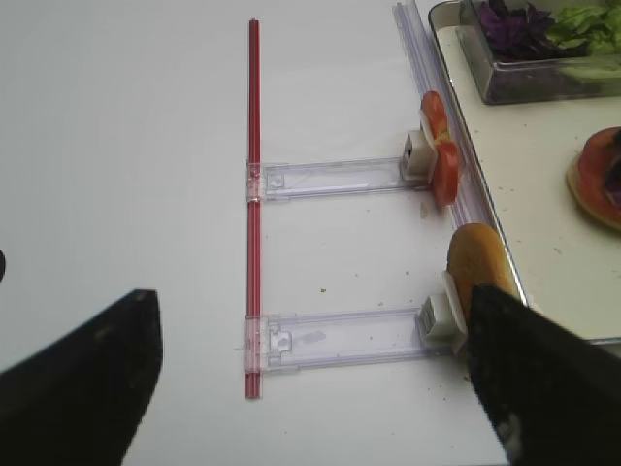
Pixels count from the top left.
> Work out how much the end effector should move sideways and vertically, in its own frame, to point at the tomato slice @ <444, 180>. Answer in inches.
3.8 inches right; 1.4 inches down
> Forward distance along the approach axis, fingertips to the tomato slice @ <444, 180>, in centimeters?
22.4 centimeters
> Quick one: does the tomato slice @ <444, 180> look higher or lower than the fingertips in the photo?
higher
